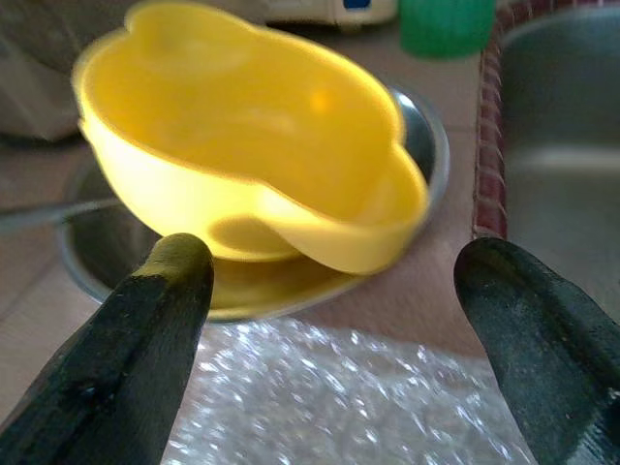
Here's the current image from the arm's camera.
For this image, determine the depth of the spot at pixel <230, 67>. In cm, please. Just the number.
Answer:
17.1
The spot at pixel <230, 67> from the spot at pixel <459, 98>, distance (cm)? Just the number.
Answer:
14.1
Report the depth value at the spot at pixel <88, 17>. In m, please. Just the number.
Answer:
0.216
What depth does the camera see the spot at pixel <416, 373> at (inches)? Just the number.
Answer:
4.6
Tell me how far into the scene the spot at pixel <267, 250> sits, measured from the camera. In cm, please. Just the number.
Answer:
12.9
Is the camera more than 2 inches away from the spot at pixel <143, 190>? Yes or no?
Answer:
yes
